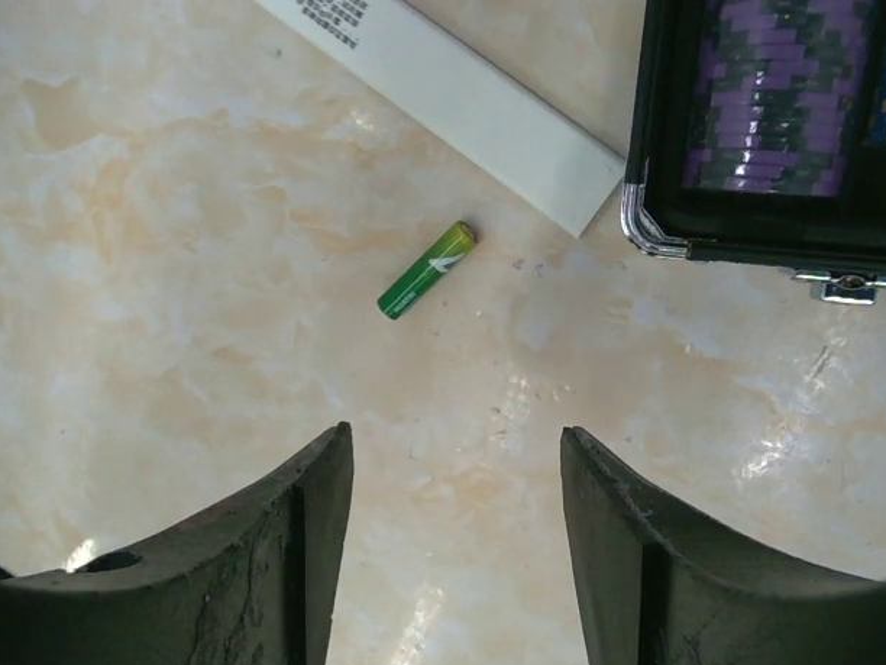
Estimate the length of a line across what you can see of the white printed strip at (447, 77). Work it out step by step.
Physical size ≈ 2.8 cm
Edges: (417, 120), (468, 50)
Size in the image = √((468 - 417)² + (120 - 50)²) = 87 px
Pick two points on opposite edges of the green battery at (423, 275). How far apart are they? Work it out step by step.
Physical size ≈ 4.4 cm
Edges: (385, 314), (470, 229)
Size in the image = √((470 - 385)² + (314 - 229)²) = 120 px
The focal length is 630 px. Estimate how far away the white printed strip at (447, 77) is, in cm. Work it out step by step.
Depth = focal length · physical size / size in the image = 630 · 2.8 / 87 = 20.3 cm
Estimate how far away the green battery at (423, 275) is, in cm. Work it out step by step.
Depth = focal length · physical size / size in the image = 630 · 4.4 / 120 = 23.1 cm
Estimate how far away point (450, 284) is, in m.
0.228
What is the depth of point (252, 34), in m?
0.227
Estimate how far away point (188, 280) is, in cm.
25.9
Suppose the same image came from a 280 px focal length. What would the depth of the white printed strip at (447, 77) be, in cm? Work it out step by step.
Depth = focal length · physical size / size in the image = 280 · 2.8 / 87 = 9.0 cm
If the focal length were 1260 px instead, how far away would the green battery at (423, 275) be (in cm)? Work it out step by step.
Depth = focal length · physical size / size in the image = 1260 · 4.4 / 120 = 46.2 cm
